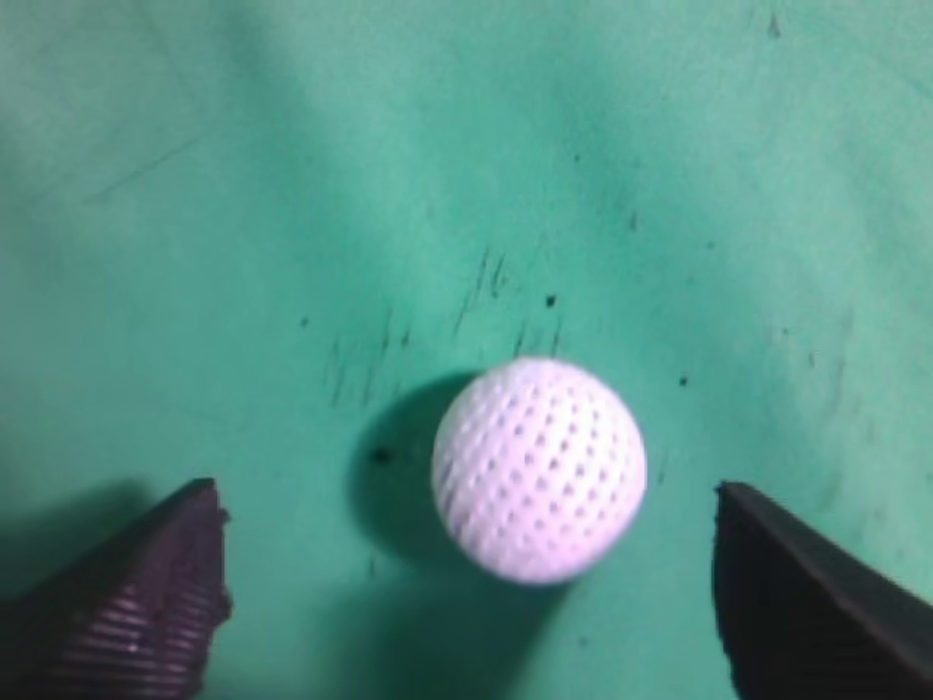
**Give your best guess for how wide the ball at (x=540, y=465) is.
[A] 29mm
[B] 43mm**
B

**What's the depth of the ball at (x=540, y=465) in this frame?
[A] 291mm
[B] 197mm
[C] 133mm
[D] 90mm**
C

